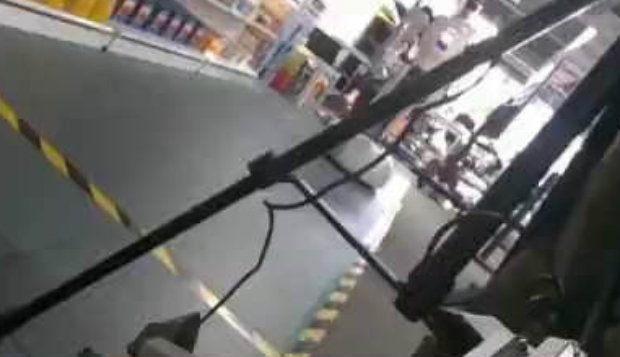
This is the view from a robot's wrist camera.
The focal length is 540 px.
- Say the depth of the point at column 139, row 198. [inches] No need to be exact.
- ~59 in
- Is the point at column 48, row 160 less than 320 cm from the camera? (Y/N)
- Y
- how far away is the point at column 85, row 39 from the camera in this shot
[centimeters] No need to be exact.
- ~234 cm
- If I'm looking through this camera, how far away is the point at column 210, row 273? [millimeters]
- ~1396 mm
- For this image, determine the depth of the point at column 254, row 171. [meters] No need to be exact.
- ~0.64 m
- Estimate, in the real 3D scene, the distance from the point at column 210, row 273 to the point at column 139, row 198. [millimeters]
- ~308 mm
